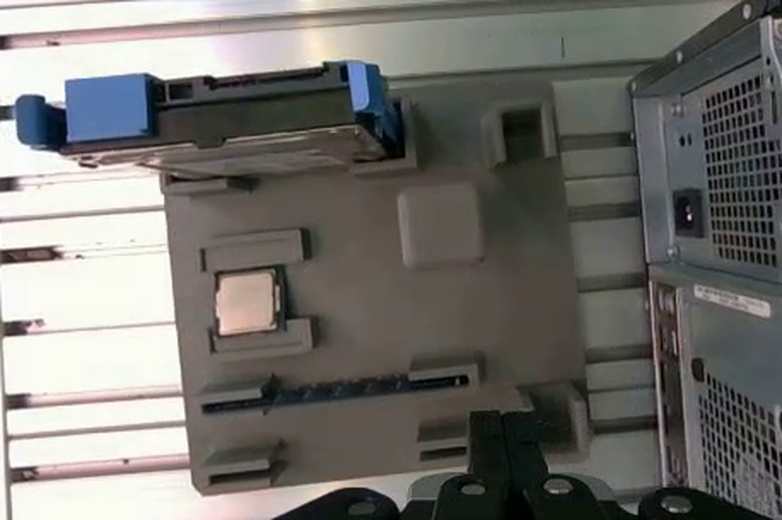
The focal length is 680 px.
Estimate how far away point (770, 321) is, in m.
0.23
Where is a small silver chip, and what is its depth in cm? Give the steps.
Pixel: (246, 297)
Opposite edges: (216, 305), (277, 299)
Apparent size = √((277 - 216)² + (305 - 299)²) = 61 px
Real size ≈ 3.2 cm
Depth = focal length × real size / apparent size = 680 × 3.2 / 61 = 35.7 cm
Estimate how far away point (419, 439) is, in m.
0.35
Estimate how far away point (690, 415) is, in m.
0.31
